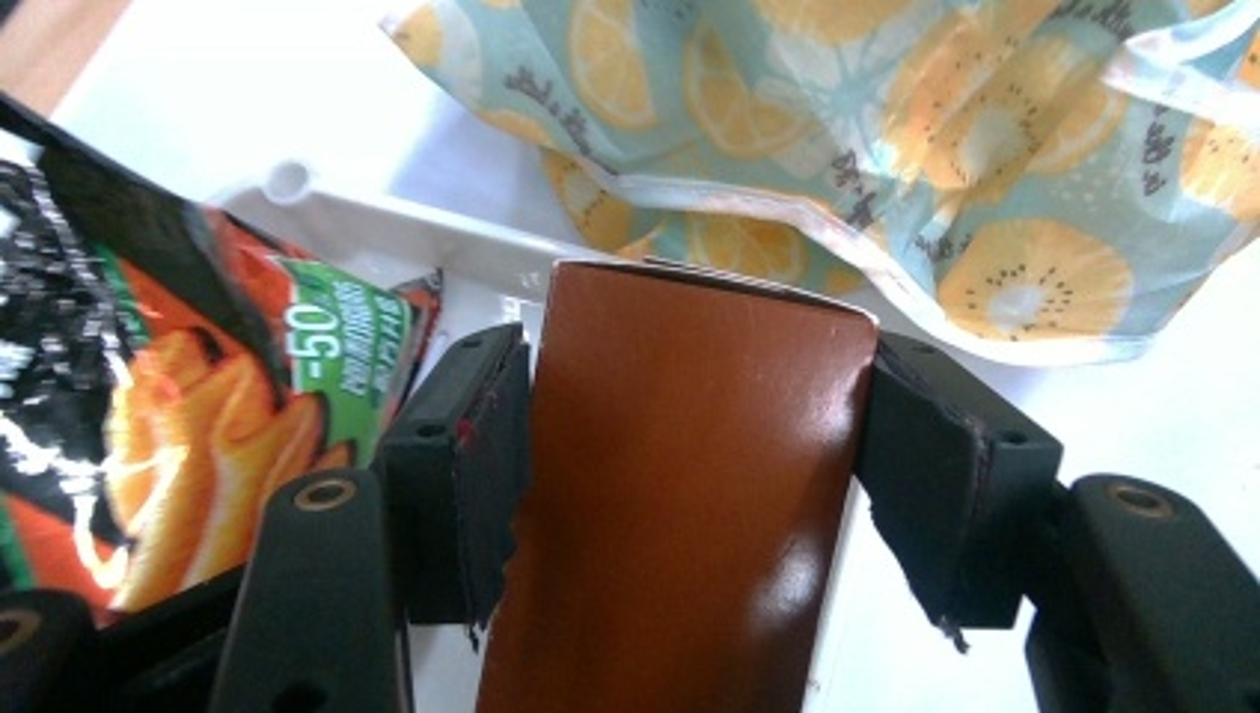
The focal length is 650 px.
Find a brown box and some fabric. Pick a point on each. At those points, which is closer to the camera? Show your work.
Brown box: pixel (705, 366), depth ~ 8.5 cm
Fabric: pixel (985, 155), depth ~ 14.4 cm
Compare the depths: 8.5 < 14.4
Answer: brown box
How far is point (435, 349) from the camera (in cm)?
21.2
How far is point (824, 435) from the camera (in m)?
0.087
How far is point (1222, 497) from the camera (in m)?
0.182
